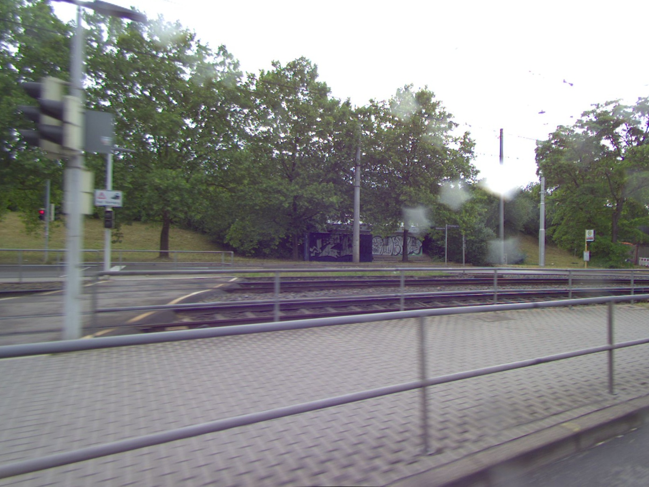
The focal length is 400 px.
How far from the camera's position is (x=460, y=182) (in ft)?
114

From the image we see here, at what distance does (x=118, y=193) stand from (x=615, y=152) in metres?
46.1

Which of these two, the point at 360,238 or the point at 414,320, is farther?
the point at 360,238

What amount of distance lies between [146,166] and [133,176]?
0.95m

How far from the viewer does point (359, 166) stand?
3086cm

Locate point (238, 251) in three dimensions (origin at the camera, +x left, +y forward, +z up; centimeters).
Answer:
(866, 4108, -84)

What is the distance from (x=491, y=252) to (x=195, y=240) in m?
28.9

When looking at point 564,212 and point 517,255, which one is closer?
point 564,212

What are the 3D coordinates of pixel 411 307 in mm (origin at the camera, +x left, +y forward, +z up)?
(-1998, 8986, -1407)

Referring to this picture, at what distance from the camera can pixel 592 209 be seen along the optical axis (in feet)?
134

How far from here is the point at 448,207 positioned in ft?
104

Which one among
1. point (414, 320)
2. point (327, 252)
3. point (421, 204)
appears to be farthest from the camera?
point (327, 252)

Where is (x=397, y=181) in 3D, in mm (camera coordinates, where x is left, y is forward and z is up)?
(-5553, 30093, 4506)

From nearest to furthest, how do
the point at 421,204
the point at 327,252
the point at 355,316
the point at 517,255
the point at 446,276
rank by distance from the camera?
1. the point at 355,316
2. the point at 446,276
3. the point at 421,204
4. the point at 327,252
5. the point at 517,255

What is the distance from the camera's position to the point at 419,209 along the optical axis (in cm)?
3084

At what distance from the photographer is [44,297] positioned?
28.6 feet

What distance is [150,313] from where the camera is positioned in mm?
7312

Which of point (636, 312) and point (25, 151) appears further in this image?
point (25, 151)

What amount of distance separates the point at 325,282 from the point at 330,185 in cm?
1405

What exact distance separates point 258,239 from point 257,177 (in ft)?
45.9

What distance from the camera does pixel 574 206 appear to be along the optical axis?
37.8 m

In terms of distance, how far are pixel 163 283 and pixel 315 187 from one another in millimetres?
16217

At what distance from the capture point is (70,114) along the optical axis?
15.5 ft
